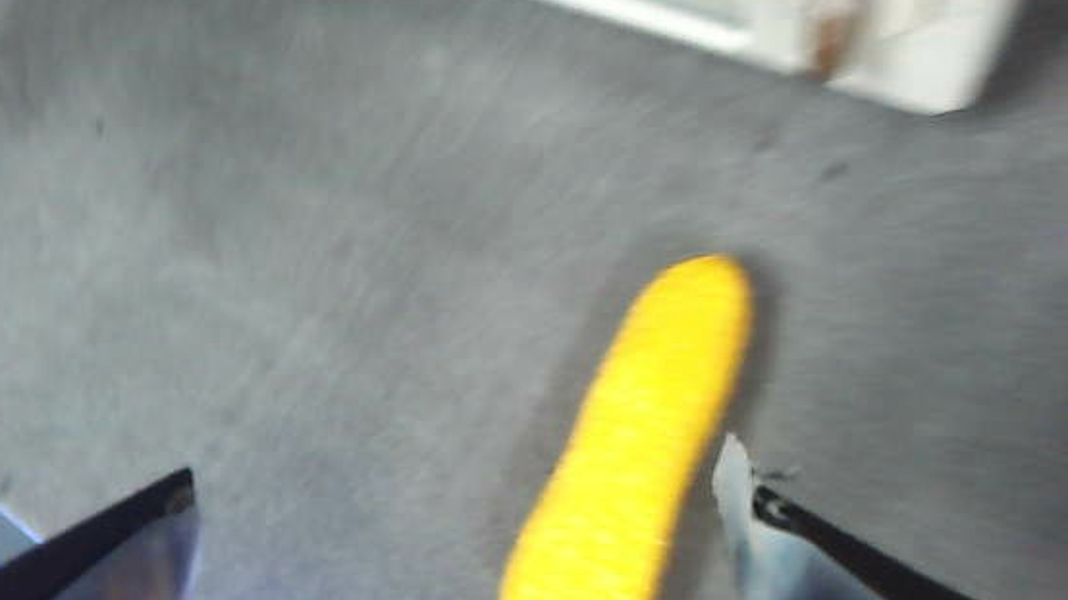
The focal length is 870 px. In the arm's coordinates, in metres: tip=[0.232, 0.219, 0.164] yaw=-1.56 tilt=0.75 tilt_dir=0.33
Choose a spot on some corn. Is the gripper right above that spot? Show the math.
Corn: pixel (654, 413)
Where the gripper would land: (596, 564)
Offset right in the image: about 0.021 m
Offset up in the image: about 0.042 m
Image right, in the arm's axes = (cos(yaw), sin(yaw)) = (cos(-1.56), sin(-1.56)) = (0.011, -1.000)
Image up, in the arm's axes = (-sin(yaw), cos(yaw)) = (1.000, 0.011)
Move = offset right * image right + offset up * image up = 0.021 * (0.011, -1.000) + 0.042 * (1.000, 0.011) = (0.042, -0.021) m
Target = tip + move = (0.232, 0.219) + (0.042, -0.021) = (0.274, 0.198) m
Length of the move = sqrt(0.042^2 + (-0.021)^2) = 0.047 m
Lined up (within 0.02 m)? 0.047 >= 0.02, so no
